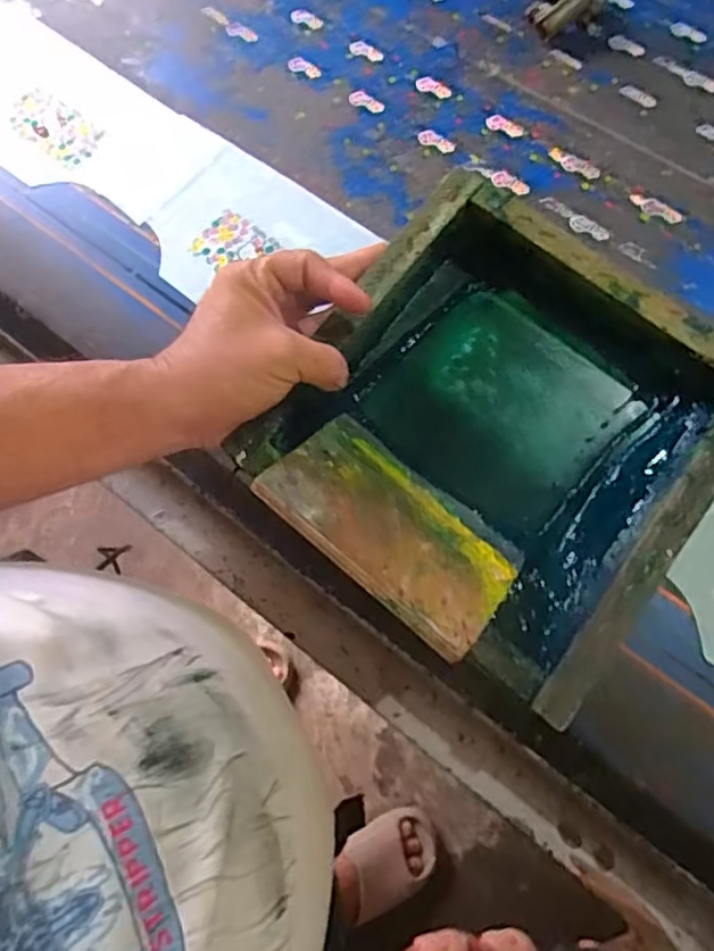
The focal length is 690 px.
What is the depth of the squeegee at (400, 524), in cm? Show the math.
Edges: (293, 449), (490, 622)
Actual span ≈ 15.0 cm
Span in the image = sqrt((490 - 293)^2 + (622 - 449)^2) = 262 px
Depth = focal length * actual span / span in the image = 690 * 15.0 / 262 = 39.5 cm
